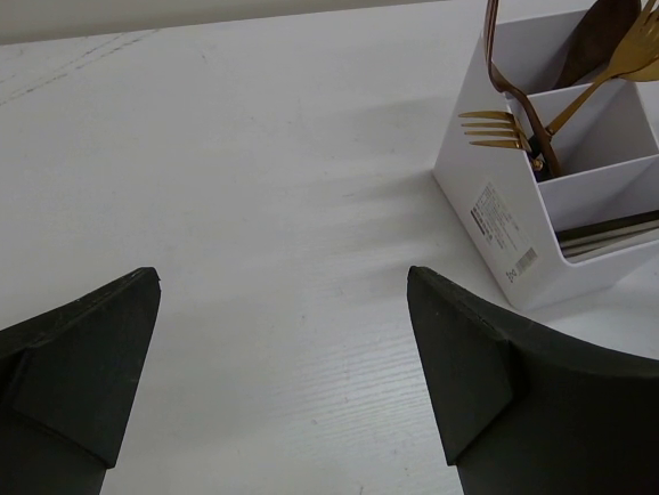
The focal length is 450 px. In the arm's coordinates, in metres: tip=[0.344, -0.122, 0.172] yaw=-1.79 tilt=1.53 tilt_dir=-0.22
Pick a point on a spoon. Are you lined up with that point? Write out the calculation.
Spoon: pixel (596, 27)
Spot straight below the gripper: (284, 408)
Gap right in the picture ≈ 0.203 m
Gap up in the picture ≈ 0.201 m
Picture right, in the arm's axes = (cos(yaw), sin(yaw)) = (cos(-1.79), sin(-1.79)) = (-0.217, -0.976)
Picture up, in the arm's axes = (-sin(yaw), cos(yaw)) = (0.976, -0.217)
Move = gap right × picture right + gap up × picture up = 0.203 × (-0.217, -0.976) + 0.201 × (0.976, -0.217) = (0.152, -0.242) m
Goal = tip + move = (0.344, -0.122) + (0.152, -0.242) = (0.496, -0.364) m
Distance to move = √(0.152² + (-0.242)²) = 0.286 m
Lined up (within 0.02 m)? 0.286 ≥ 0.02, so no
